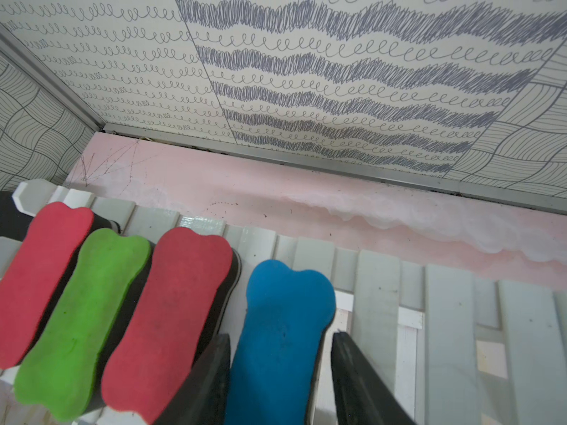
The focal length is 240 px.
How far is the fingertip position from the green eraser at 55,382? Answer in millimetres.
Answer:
Roughly 91 mm.
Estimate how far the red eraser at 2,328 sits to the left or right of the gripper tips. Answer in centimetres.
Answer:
12.5 cm left.
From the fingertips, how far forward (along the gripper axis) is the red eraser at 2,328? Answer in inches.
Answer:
Approximately 0.4 in.
